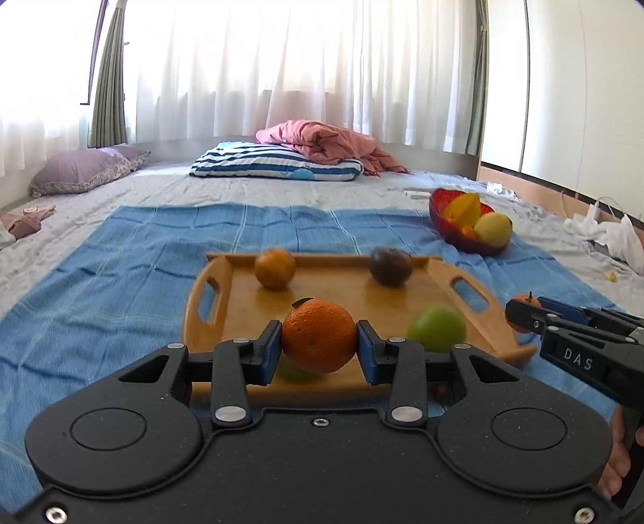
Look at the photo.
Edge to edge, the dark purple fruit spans 2.4 inches.
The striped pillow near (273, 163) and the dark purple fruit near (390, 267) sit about 34.2 inches from each other.
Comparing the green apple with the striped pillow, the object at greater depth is the striped pillow.
